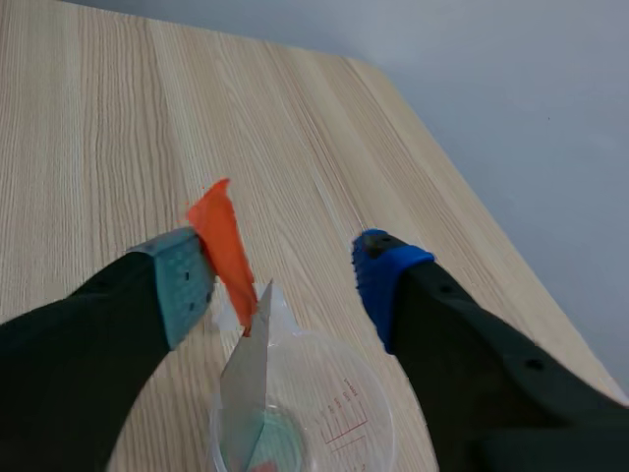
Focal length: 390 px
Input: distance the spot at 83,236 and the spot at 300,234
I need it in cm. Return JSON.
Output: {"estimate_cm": 18.0}
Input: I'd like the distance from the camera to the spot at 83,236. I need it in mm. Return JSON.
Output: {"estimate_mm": 288}
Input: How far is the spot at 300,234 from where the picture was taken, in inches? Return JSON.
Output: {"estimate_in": 14.6}
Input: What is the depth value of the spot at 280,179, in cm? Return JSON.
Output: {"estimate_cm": 41.0}
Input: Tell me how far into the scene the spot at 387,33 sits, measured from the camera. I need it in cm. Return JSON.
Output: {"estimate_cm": 65.1}
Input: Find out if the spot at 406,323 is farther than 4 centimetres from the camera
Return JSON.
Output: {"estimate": true}
